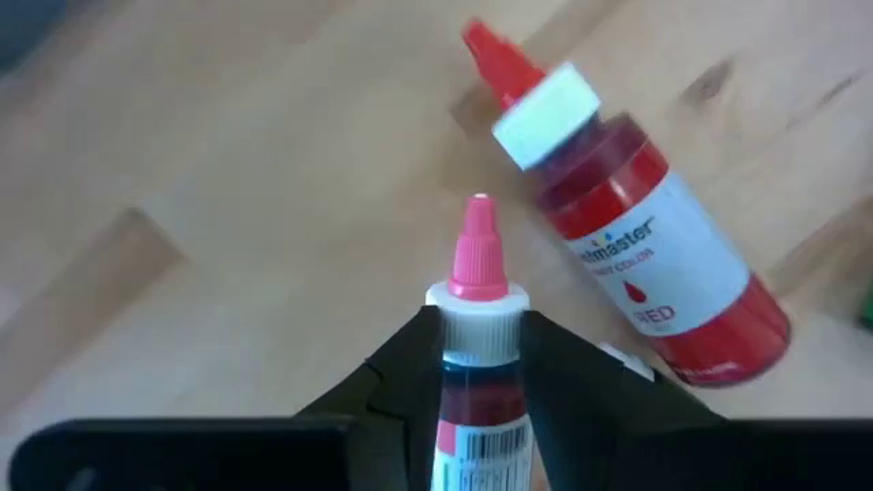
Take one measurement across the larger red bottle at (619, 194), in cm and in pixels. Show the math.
Real span ≈ 3.1 cm
Endpoints: (565, 237), (664, 160)
Span in the image = sqrt((664 - 565)^2 + (237 - 160)^2) = 125 px
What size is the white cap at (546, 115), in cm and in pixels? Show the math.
Real span ≈ 2.6 cm
Endpoints: (506, 150), (585, 83)
Span in the image = sqrt((585 - 506)^2 + (150 - 83)^2) = 104 px
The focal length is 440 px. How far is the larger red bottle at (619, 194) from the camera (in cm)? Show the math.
Distance = focal length * real span / span in the image = 440 * 3.1 / 125 = 10.9 cm
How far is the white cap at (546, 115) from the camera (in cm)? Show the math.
Distance = focal length * real span / span in the image = 440 * 2.6 / 104 = 11.0 cm
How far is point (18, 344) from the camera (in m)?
0.148
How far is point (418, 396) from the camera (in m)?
0.066
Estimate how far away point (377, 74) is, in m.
0.136
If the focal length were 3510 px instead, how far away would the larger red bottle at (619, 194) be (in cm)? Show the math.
Distance = focal length * real span / span in the image = 3510 * 3.1 / 125 = 87.0 cm
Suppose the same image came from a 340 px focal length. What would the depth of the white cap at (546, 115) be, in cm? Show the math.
Distance = focal length * real span / span in the image = 340 * 2.6 / 104 = 8.5 cm
